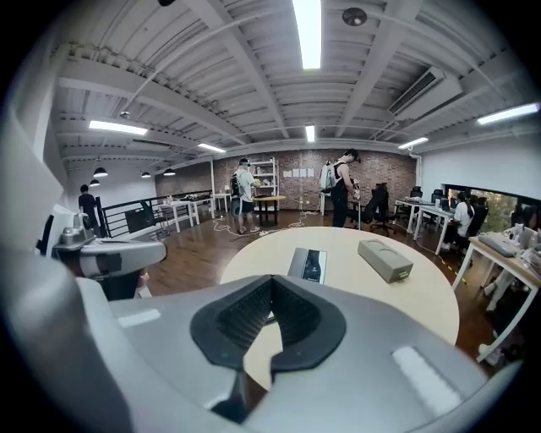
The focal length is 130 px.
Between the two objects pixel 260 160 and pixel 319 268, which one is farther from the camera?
pixel 260 160

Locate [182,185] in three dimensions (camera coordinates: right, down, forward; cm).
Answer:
(-445.3, -128.0, 535.7)

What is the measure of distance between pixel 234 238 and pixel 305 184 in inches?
128.72

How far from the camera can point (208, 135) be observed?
385.2cm

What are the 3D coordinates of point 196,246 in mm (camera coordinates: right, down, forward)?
(-1490, 669, 2196)

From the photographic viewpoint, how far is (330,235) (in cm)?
79.8

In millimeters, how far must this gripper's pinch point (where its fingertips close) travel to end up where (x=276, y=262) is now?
475

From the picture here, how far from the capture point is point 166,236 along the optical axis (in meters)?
2.601

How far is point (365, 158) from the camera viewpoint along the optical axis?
382.1 centimetres

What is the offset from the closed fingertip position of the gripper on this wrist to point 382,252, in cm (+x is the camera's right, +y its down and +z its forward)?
(46.5, 11.8, 32.1)

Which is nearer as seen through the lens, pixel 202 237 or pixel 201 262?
pixel 201 262

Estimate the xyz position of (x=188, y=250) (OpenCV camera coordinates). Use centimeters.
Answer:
(-154.3, 70.8, 201.7)

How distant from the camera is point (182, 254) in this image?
6.119 ft

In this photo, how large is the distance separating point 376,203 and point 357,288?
2.566 m

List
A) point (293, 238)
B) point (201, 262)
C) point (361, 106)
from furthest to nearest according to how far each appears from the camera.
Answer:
point (361, 106) → point (201, 262) → point (293, 238)

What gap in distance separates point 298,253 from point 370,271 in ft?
1.056

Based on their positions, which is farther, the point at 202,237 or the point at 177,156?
the point at 177,156

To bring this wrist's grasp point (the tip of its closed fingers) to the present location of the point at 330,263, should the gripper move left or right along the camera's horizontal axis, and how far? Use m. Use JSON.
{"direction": "right", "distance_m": 0.258}

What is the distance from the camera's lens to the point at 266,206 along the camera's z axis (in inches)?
141.34

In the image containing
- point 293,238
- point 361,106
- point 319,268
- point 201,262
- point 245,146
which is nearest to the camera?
point 319,268

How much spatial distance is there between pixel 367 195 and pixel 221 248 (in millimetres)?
4939

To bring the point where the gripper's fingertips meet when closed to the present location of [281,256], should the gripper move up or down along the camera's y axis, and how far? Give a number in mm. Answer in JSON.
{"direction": "down", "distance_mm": 163}

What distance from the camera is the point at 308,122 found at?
330.9 centimetres

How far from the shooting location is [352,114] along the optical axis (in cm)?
216.1

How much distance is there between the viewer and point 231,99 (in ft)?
6.882

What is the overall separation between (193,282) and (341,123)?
458.5cm

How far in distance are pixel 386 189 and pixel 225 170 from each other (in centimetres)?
562.0
